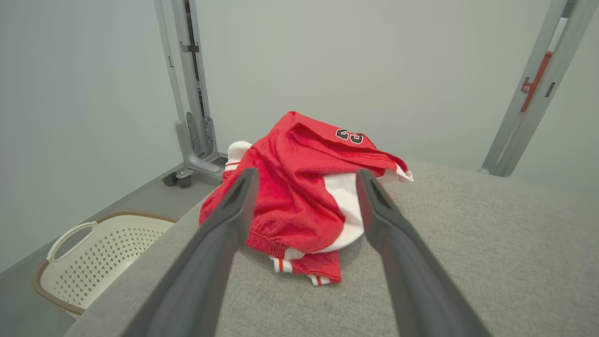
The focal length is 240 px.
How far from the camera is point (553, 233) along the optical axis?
28.2 cm

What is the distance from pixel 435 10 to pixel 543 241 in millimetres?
550

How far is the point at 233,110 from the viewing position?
2.972 feet

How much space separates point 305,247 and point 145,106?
78.4 centimetres

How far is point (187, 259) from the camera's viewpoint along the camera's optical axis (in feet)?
0.210

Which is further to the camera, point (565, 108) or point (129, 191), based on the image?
point (129, 191)

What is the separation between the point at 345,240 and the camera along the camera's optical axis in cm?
22.9

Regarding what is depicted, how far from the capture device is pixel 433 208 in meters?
0.317

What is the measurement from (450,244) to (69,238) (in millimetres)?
736

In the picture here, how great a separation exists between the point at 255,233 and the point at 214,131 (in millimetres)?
842

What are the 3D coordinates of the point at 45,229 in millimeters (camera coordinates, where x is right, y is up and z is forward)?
(-631, -152, 567)

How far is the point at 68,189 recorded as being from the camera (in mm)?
603

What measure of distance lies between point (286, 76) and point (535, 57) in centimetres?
64.1

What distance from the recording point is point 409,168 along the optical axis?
41.3 centimetres

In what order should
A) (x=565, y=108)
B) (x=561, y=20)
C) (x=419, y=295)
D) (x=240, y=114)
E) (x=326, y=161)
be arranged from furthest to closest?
(x=240, y=114), (x=565, y=108), (x=561, y=20), (x=326, y=161), (x=419, y=295)

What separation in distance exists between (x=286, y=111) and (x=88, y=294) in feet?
2.342

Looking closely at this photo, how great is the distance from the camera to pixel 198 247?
0.222 ft

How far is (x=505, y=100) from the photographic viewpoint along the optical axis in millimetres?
589

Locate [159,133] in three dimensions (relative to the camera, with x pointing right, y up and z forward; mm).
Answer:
(-487, 121, 825)

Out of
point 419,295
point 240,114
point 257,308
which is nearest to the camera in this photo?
point 419,295

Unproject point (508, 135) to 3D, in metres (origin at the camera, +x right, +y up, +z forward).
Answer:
(0.559, 0.087, 0.622)

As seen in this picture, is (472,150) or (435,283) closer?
(435,283)

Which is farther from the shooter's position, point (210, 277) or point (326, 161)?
point (326, 161)
